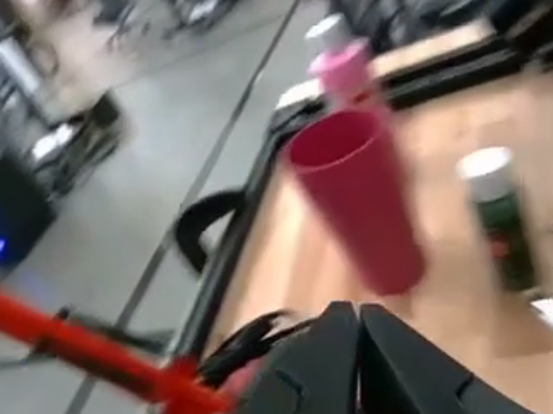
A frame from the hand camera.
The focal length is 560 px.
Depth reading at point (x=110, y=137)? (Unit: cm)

430.0 cm

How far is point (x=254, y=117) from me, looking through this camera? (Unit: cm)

329.8 cm

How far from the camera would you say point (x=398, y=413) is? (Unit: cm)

7.3 cm

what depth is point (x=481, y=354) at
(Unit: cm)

34.2 cm

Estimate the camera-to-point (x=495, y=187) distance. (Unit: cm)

33.1 cm

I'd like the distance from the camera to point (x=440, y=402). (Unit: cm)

6.5 cm

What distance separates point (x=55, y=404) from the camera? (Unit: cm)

201.7 cm

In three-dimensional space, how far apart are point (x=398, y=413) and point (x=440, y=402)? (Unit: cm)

1.0 cm

